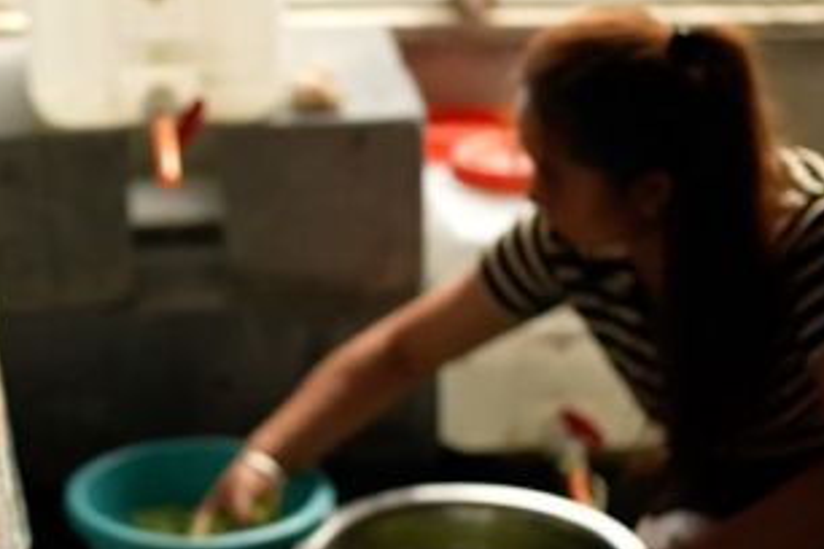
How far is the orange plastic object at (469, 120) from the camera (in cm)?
365.0
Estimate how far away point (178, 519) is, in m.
3.049
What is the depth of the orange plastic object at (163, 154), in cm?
304.3
